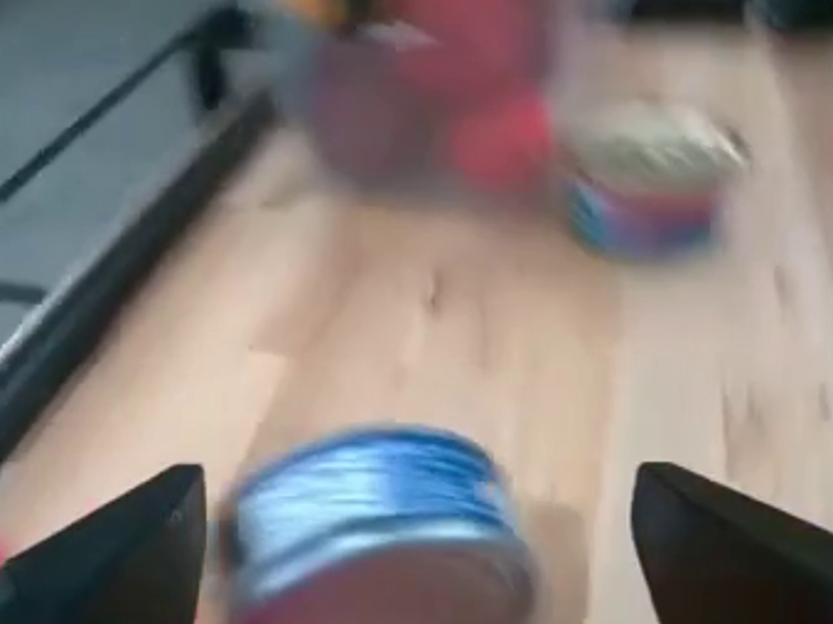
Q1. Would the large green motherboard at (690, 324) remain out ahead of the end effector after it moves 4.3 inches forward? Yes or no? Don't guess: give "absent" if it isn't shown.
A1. absent

Q2. Check whether the camera can see a blue can. Yes or no?
A2. Yes.

